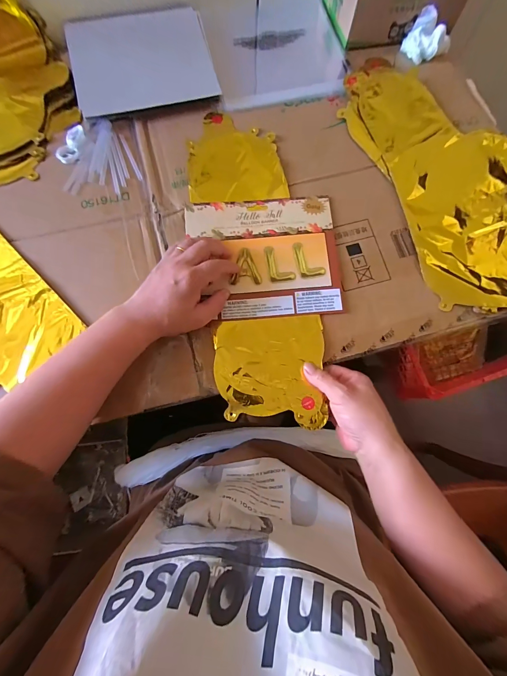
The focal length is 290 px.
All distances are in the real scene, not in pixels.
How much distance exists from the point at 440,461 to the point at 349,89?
3.570 feet

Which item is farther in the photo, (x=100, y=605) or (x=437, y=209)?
(x=437, y=209)

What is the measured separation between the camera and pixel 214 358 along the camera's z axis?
0.35 metres

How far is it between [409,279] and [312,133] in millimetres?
255

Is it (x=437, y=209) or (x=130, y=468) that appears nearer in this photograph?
(x=437, y=209)

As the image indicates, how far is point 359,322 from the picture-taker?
1.178ft

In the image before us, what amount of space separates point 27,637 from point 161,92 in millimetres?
683

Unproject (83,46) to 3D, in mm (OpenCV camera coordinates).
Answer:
(-254, -437, 434)

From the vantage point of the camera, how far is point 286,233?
0.38 metres

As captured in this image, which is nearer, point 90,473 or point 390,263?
point 390,263

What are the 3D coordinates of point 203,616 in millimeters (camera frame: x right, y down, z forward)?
(-31, 172, 179)

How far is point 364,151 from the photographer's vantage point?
41.1 cm

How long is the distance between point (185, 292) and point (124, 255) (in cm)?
12.6

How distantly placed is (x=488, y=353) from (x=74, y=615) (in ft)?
2.82

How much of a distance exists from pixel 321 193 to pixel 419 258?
0.16m

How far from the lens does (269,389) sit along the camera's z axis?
34.1cm

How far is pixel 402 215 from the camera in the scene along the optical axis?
39.1cm

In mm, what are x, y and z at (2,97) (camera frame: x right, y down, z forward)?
(-371, -356, 428)

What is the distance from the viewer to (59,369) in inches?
10.01

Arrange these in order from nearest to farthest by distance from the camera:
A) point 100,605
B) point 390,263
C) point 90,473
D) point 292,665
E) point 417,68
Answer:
point 292,665, point 100,605, point 390,263, point 417,68, point 90,473

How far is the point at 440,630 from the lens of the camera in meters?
0.20

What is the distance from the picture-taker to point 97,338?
28.1cm

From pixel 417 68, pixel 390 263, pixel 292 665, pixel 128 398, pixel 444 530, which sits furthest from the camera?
pixel 417 68
